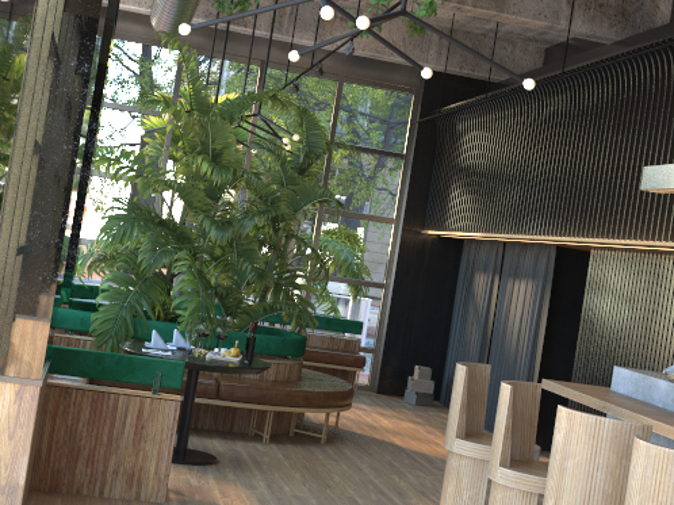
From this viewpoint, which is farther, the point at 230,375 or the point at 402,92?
the point at 402,92

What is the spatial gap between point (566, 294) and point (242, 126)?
4129mm

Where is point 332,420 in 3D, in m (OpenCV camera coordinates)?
(-0.04, 1.65, 11.85)

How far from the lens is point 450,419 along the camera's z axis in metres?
6.79

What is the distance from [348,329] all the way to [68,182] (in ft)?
28.7

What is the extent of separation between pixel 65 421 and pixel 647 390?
3408 millimetres

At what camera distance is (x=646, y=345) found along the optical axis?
31.1 ft

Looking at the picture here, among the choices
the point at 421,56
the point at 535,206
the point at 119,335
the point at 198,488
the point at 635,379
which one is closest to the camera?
the point at 635,379

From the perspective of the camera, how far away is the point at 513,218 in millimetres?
11588

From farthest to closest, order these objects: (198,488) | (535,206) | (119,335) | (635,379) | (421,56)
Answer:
(421,56), (535,206), (119,335), (198,488), (635,379)

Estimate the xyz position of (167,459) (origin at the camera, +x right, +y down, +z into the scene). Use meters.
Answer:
(-1.01, 1.24, 7.28)

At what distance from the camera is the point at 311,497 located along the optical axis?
26.4 ft

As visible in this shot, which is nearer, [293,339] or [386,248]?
[293,339]

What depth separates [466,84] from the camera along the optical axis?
14816mm

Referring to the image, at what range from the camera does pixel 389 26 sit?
14.0 metres

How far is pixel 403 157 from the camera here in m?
14.9

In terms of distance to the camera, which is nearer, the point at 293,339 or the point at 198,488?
the point at 198,488

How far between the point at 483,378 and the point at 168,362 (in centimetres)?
189

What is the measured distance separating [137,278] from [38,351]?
4.14 m

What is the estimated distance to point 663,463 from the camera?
4332 millimetres

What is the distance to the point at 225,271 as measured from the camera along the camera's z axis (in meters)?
11.5

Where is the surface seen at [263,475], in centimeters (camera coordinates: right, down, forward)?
(-51, 158, 856)

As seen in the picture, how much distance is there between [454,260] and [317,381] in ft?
14.7
